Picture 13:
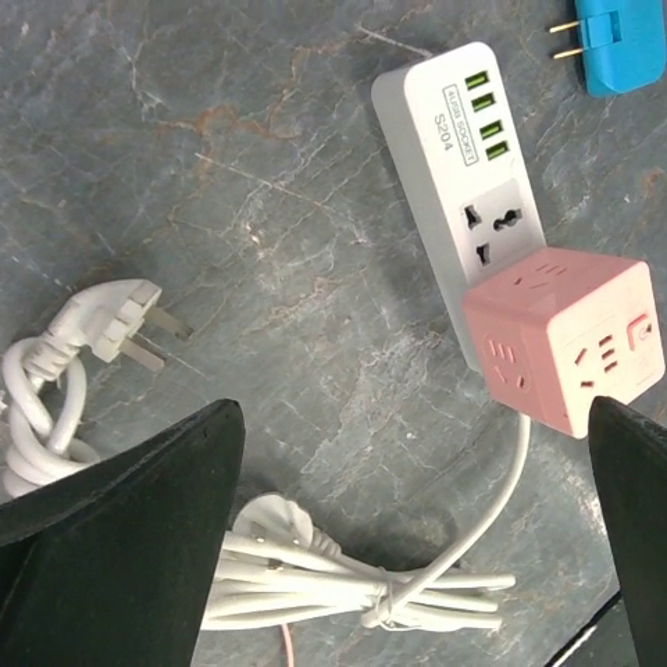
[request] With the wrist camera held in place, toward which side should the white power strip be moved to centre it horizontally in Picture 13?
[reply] left
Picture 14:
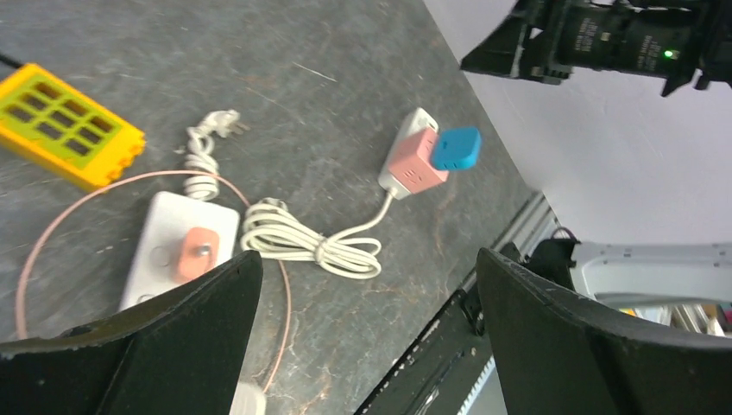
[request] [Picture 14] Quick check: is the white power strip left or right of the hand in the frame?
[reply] left
